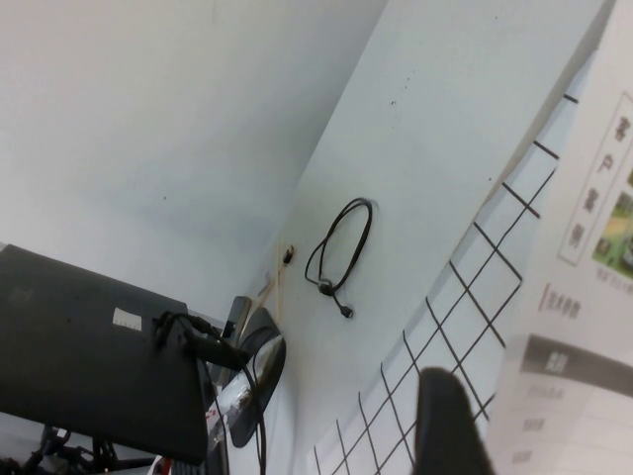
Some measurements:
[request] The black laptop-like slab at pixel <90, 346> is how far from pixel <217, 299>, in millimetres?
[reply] around 852 mm
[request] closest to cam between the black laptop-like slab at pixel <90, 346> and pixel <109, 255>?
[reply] the black laptop-like slab at pixel <90, 346>
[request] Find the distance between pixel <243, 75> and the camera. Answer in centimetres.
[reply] around 123.8 cm
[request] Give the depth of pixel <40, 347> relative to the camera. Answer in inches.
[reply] around 26.7 in
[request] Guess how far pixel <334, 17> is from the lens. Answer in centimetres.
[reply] around 118.4 cm
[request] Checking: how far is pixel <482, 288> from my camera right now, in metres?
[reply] around 0.457 m
